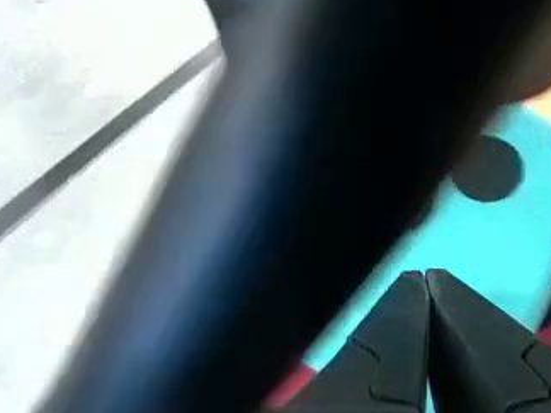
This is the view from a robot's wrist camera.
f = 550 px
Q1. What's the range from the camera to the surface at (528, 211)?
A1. 111mm.

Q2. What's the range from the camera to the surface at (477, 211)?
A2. 113mm.

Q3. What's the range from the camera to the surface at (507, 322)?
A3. 77mm.

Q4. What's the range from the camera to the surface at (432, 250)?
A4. 111mm.

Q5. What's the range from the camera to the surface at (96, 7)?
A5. 2111mm.

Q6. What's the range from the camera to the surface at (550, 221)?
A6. 109mm.

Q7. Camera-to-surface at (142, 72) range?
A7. 1821mm.

